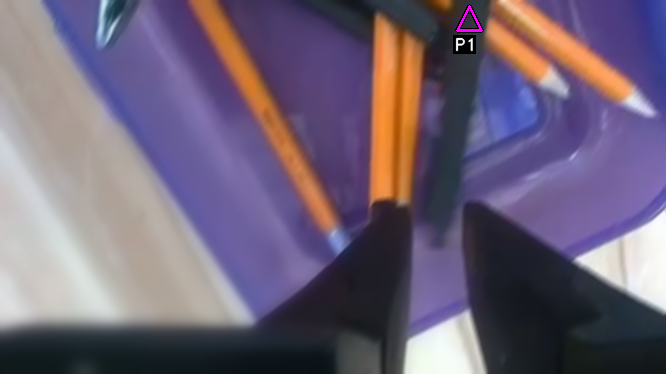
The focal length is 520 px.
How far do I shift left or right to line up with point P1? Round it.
0.01 m right
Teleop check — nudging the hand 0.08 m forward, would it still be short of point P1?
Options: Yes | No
No
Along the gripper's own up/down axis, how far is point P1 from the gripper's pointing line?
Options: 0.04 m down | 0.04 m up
0.04 m up
